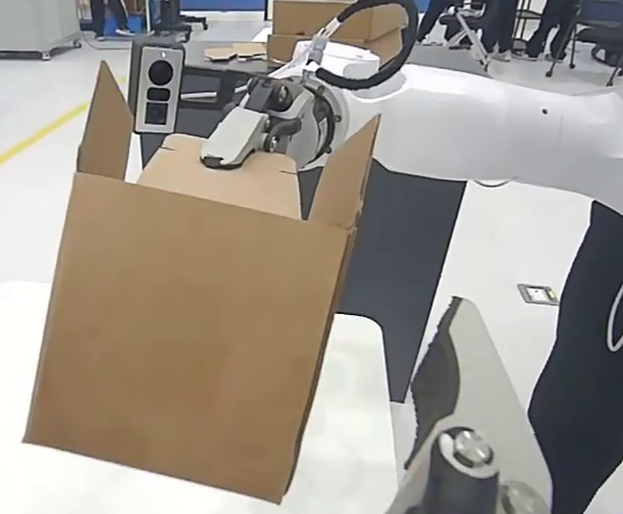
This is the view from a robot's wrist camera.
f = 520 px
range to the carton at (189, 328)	0.14 metres.
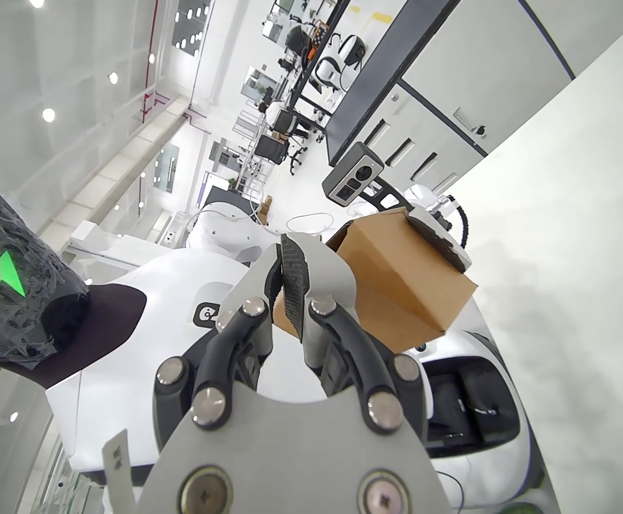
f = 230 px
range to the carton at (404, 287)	0.13 metres.
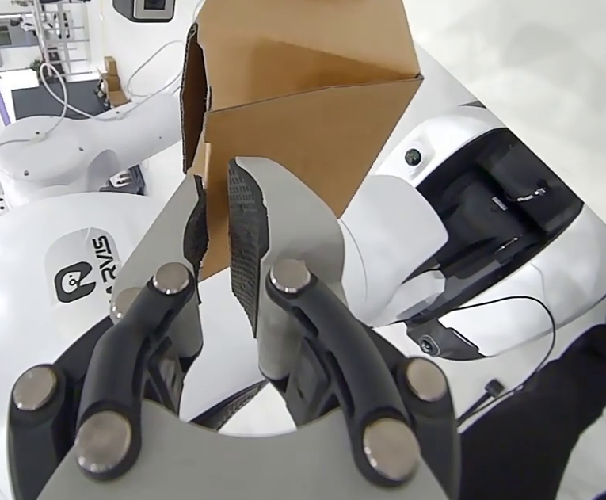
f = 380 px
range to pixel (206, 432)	0.07 metres.
